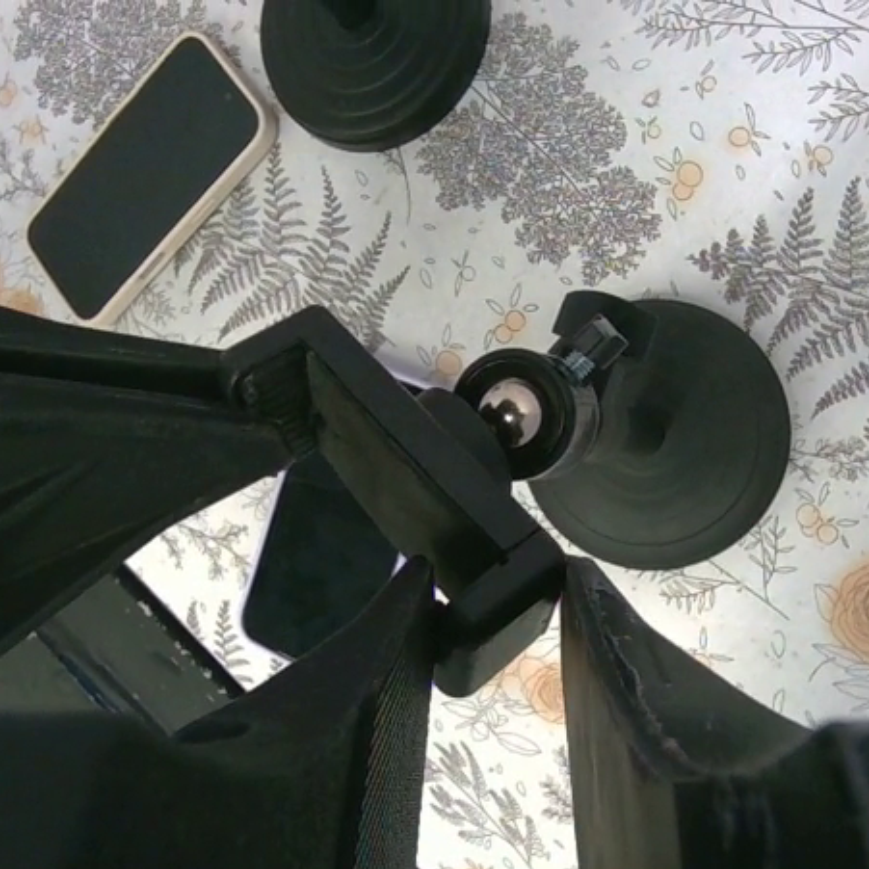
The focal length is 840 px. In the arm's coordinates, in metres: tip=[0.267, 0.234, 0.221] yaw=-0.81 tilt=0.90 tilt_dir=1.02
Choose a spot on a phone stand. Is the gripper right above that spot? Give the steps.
Phone stand: at (368, 58)
Spot straight below the gripper: (500, 574)
Offset right in the image ≈ -0.128 m
Offset up in the image ≈ 0.202 m
Image right, in the arm's axes = (cos(yaw), sin(yaw)) = (cos(-0.81), sin(-0.81)) = (0.689, -0.724)
Image up, in the arm's axes = (-sin(yaw), cos(yaw)) = (0.724, 0.689)
Move = offset right · image right + offset up · image up = -0.128 · (0.689, -0.724) + 0.202 · (0.724, 0.689) = (0.058, 0.232) m
New position = tip + move = (0.267, 0.234) + (0.058, 0.232) = (0.325, 0.466) m
Distance to move = √(0.058² + 0.232²) = 0.239 m
Lined up (within 0.02 m)? 0.239 ≥ 0.02, so no
